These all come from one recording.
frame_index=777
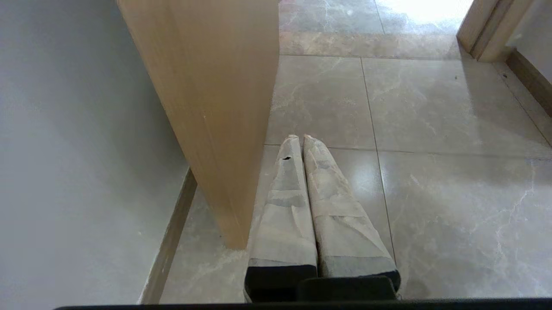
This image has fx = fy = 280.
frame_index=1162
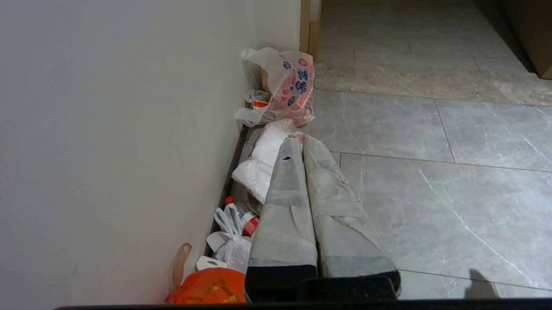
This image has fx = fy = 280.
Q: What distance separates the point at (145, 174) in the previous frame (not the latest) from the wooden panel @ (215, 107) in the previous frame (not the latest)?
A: 30.5 cm
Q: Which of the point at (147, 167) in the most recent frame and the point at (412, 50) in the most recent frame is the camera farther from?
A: the point at (412, 50) in the most recent frame
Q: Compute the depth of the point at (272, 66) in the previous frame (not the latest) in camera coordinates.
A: 110.1 cm
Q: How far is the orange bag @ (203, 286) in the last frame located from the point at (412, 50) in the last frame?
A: 151.0 cm
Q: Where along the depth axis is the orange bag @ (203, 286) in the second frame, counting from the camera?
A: 47.7 cm
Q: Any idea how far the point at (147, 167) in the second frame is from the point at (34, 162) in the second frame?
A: 19.2 cm
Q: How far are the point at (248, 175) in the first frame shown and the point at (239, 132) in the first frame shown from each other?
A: 17.2 cm
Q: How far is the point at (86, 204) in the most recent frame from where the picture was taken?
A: 32.2 cm
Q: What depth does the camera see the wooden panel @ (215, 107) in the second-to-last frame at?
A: 43.2 cm
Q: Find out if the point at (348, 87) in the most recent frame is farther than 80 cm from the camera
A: yes
